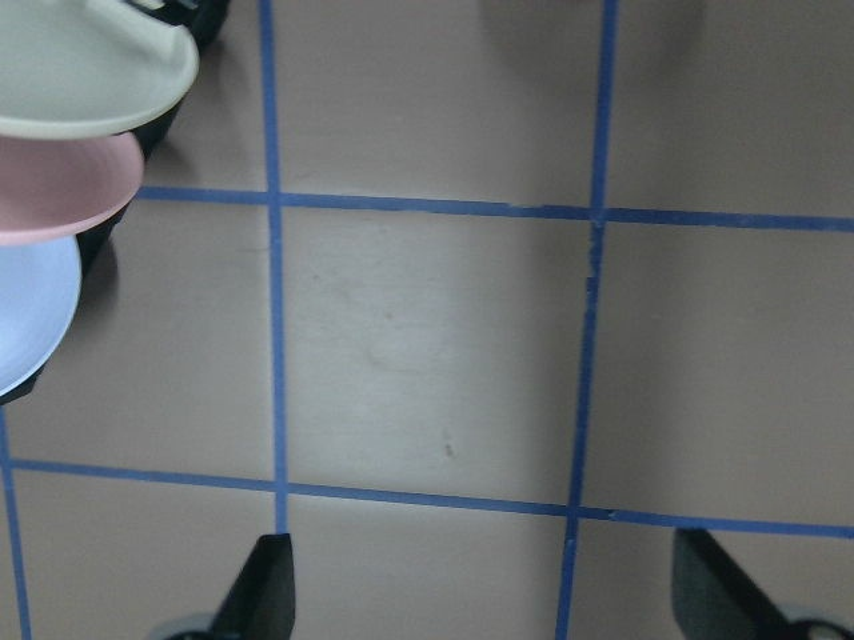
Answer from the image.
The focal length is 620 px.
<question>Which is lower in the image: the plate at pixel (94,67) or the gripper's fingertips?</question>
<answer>the gripper's fingertips</answer>
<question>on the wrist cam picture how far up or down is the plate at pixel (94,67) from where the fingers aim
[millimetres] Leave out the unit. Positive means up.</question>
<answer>191</answer>
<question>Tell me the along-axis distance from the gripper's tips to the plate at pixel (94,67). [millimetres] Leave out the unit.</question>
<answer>250</answer>
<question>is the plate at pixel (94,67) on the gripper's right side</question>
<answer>nope</answer>
